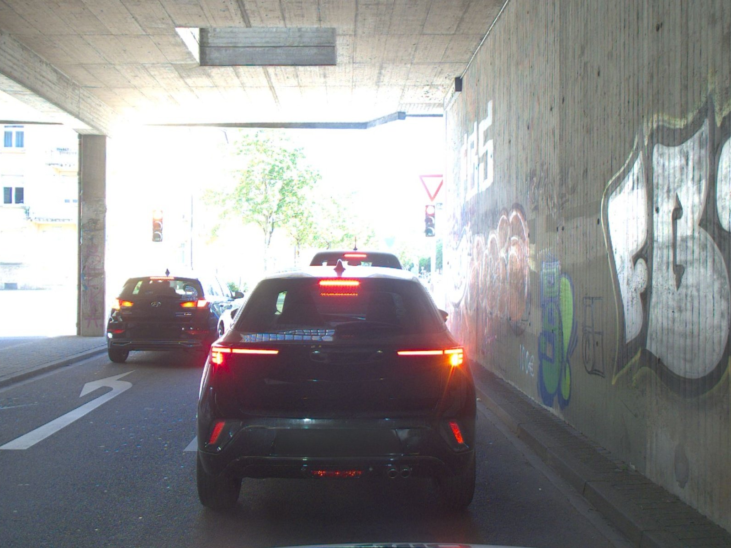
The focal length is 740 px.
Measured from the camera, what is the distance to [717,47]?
14.4 ft

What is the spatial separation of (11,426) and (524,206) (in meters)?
6.08

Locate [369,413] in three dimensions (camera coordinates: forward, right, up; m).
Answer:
(4.35, 0.02, -0.78)

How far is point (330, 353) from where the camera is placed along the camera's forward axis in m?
4.34

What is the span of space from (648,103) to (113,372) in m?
8.37

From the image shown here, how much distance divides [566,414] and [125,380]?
19.7ft

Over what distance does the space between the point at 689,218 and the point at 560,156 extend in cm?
296

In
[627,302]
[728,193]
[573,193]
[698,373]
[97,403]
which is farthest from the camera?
[97,403]

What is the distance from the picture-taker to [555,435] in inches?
262

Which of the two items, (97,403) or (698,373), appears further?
(97,403)

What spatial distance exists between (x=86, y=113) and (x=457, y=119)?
280 inches

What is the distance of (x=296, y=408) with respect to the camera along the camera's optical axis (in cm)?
426

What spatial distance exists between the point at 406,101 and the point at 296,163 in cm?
3957

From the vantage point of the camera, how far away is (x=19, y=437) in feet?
22.0

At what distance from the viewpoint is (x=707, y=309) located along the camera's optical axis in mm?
4507

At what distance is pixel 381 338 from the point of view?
4.34m

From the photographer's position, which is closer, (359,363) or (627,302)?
(359,363)

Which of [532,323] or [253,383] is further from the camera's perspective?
[532,323]

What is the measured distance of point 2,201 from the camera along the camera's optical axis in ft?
155

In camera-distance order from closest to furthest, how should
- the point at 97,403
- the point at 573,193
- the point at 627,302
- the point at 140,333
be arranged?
the point at 627,302 < the point at 573,193 < the point at 97,403 < the point at 140,333

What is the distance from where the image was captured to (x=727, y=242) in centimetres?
426

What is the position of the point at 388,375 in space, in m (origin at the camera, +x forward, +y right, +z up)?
(4.31, 0.13, -0.56)

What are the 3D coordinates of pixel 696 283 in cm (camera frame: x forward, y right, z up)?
(463, 209, -6)
